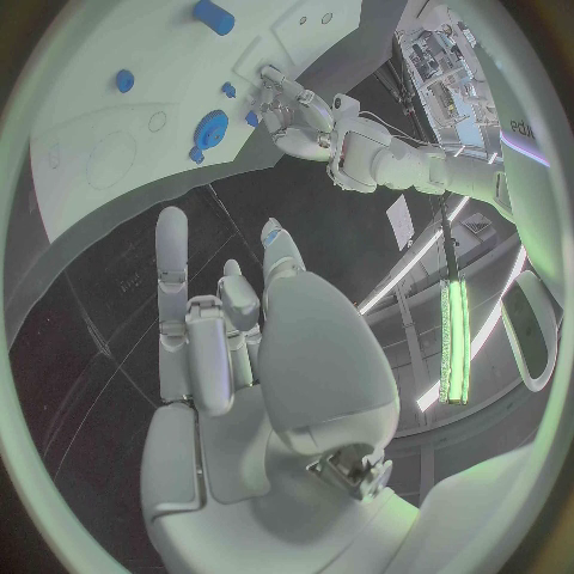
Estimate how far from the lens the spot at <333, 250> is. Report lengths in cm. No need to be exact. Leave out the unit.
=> 110
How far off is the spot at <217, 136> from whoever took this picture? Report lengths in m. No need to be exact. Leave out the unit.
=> 0.21
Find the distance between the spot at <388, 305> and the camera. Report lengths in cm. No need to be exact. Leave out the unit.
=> 254
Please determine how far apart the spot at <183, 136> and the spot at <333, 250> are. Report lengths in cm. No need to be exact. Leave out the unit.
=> 106
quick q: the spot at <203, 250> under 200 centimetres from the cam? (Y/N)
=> Y
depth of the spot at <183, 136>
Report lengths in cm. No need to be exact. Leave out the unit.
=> 17
